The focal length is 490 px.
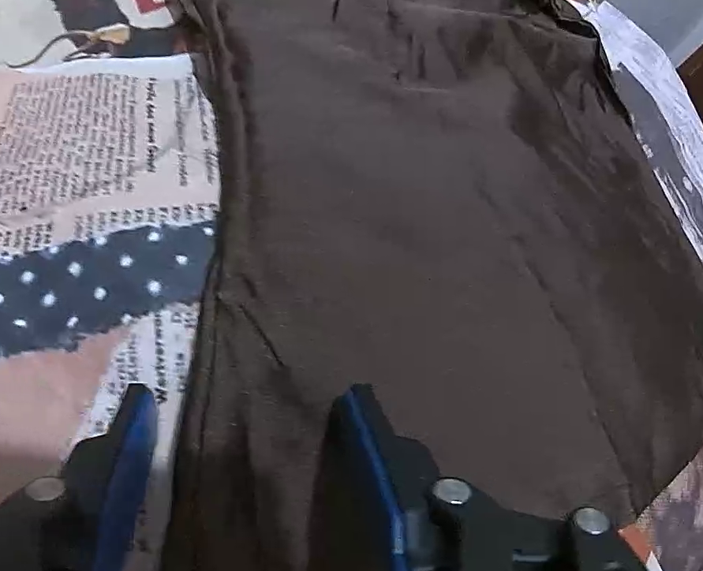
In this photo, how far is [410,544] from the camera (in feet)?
0.23

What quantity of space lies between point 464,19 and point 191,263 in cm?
20.9

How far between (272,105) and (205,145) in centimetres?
2.9

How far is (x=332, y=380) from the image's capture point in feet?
0.42

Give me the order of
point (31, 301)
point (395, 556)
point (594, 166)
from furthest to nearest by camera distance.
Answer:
point (594, 166) > point (31, 301) > point (395, 556)

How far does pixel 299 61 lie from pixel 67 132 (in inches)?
3.93

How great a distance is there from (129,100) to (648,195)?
0.29 m

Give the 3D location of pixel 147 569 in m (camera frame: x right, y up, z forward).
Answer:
(-0.045, -0.069, 0.094)

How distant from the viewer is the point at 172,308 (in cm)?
12.9

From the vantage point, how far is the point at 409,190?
0.555ft

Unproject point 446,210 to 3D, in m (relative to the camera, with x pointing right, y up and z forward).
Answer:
(0.035, 0.026, 0.171)

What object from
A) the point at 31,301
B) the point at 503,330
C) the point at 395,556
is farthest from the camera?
the point at 503,330

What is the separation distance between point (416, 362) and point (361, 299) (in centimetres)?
2.4

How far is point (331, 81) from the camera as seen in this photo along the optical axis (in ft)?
0.61

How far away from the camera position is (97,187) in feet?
0.48

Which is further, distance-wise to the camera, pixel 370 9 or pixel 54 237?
pixel 370 9

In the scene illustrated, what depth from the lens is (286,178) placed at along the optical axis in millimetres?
156

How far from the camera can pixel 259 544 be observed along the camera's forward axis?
103mm

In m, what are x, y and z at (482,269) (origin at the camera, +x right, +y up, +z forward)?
(0.046, 0.005, 0.165)

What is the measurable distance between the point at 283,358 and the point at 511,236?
0.334ft

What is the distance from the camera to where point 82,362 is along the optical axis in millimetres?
114

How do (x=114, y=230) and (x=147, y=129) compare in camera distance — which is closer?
(x=114, y=230)

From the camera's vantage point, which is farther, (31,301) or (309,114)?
(309,114)
